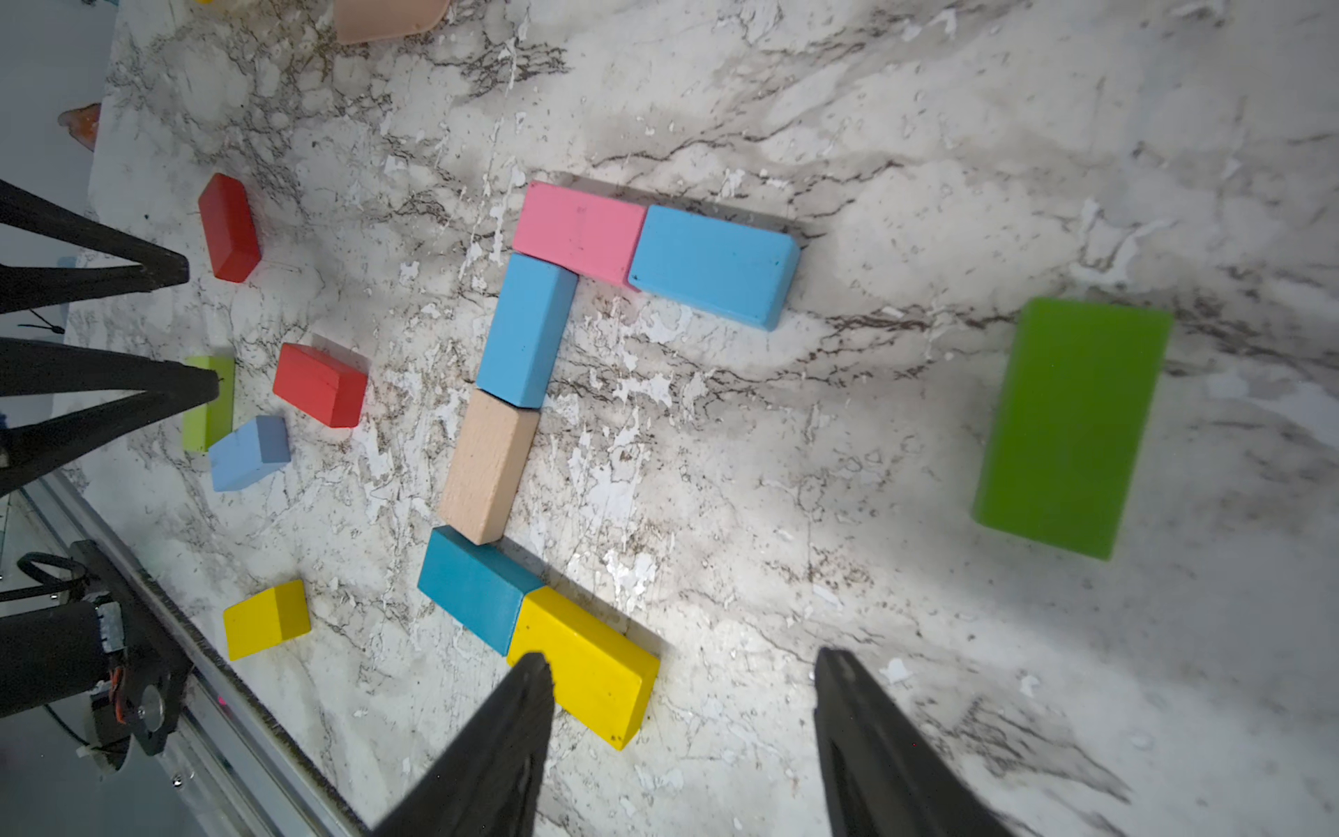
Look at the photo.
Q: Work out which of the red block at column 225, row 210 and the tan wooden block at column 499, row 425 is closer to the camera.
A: tan wooden block
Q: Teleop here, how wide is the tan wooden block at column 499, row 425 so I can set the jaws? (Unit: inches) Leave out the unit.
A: 1.3
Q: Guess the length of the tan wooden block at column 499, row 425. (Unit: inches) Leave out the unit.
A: 2.4
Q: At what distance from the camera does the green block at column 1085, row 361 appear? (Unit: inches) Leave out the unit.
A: 4.8
